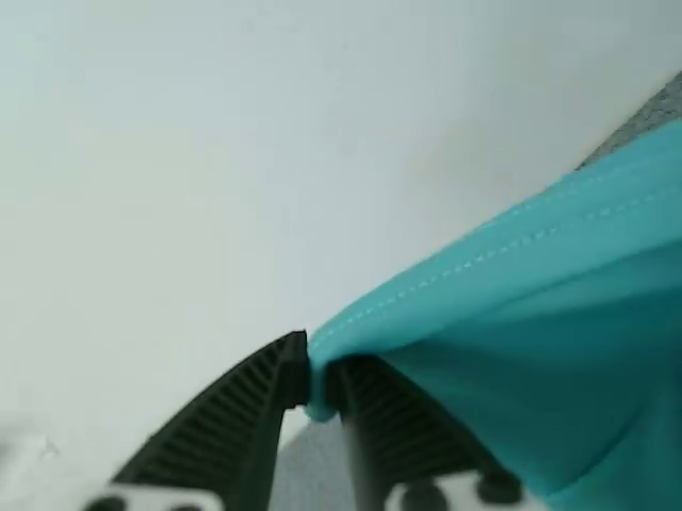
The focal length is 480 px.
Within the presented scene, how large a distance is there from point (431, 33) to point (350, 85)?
0.064 m

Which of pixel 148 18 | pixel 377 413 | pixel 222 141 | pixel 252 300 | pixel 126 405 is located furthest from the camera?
pixel 126 405

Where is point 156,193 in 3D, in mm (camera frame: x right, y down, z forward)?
(-143, -50, 377)

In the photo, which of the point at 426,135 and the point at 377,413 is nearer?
the point at 377,413

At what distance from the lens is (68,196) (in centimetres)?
37.4

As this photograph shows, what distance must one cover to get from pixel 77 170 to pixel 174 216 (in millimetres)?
76

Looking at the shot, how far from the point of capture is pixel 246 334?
1.443 ft

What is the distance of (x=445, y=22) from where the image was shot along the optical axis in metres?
0.326

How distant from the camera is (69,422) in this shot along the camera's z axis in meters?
0.494

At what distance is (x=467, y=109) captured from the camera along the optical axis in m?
0.344

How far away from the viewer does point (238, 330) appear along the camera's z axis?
437mm

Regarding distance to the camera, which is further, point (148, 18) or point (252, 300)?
point (252, 300)

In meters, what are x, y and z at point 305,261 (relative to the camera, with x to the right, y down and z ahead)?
(-0.028, 0.004, 0.397)

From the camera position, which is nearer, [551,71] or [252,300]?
[551,71]

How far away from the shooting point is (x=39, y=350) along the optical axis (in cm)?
45.0

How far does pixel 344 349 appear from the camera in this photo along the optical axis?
0.403 feet

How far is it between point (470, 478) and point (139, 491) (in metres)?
0.051

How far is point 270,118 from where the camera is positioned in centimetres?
35.3

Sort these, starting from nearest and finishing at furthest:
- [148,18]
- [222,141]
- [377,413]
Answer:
[377,413] < [148,18] < [222,141]

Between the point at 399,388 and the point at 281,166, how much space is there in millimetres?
285

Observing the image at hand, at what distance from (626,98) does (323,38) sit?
216mm

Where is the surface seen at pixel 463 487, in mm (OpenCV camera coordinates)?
(19, 35, 74)

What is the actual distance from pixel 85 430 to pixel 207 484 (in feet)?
1.658
